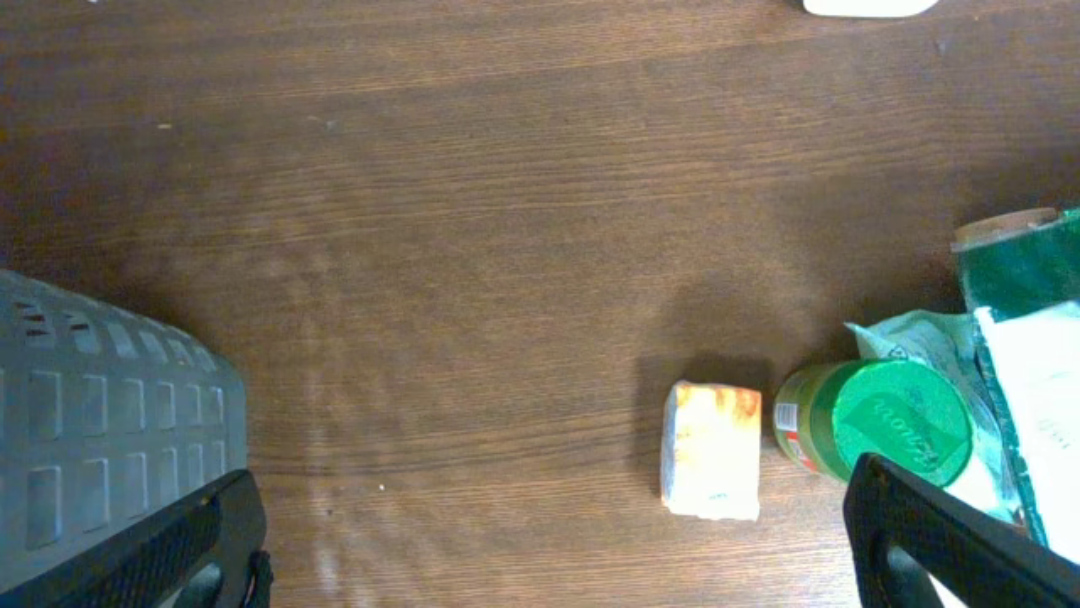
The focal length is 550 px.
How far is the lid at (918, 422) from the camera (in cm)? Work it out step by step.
True size ≈ 6.3 cm
Opposite edges: (836, 405), (970, 433)
Size in pixels = √((970 - 836)² + (433 - 405)²) = 137 px
Depth = focal length × true size / size in pixels = 550 × 6.3 / 137 = 25.3 cm
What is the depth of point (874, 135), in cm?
37.5
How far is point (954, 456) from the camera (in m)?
0.259
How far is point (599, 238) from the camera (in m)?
0.374
